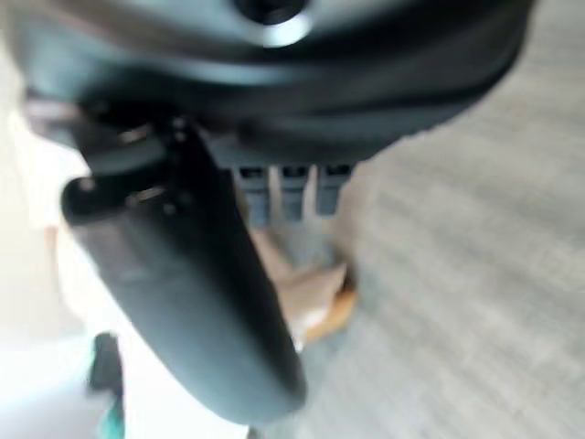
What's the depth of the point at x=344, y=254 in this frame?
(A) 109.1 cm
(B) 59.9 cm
A

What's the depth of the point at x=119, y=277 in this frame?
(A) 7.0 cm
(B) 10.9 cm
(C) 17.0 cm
A

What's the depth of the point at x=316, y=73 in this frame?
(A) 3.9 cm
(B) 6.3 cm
B

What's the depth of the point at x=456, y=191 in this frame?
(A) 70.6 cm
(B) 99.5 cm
A

